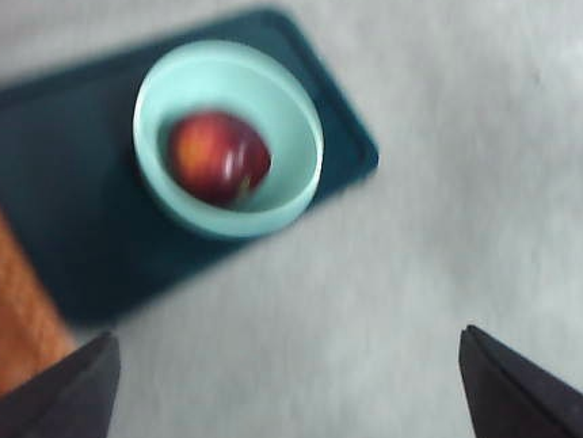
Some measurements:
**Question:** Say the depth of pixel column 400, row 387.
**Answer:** 42.8 centimetres

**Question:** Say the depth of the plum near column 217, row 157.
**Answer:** 37.7 centimetres

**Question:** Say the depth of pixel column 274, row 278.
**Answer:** 42.1 centimetres

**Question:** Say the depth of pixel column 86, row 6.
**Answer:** 43.8 centimetres

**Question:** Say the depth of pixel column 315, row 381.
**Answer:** 40.5 centimetres

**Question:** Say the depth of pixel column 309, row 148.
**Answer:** 41.3 centimetres

